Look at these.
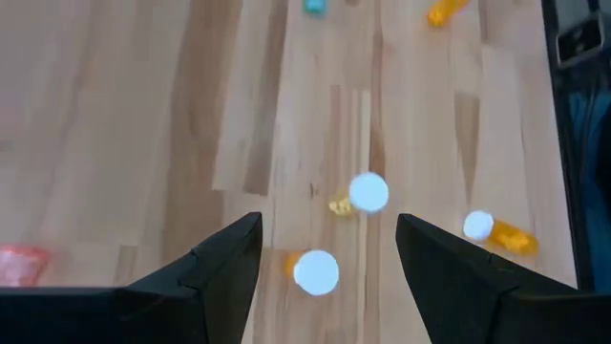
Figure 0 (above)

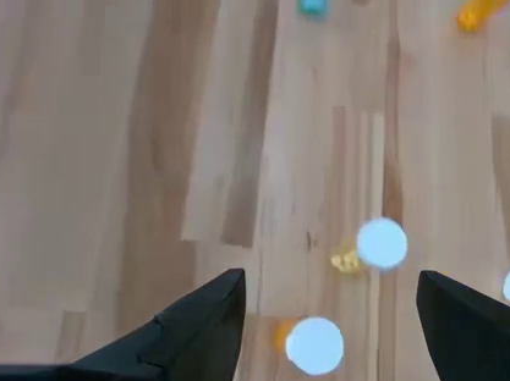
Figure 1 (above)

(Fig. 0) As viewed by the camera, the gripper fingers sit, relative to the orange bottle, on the left.
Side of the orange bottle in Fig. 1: right.
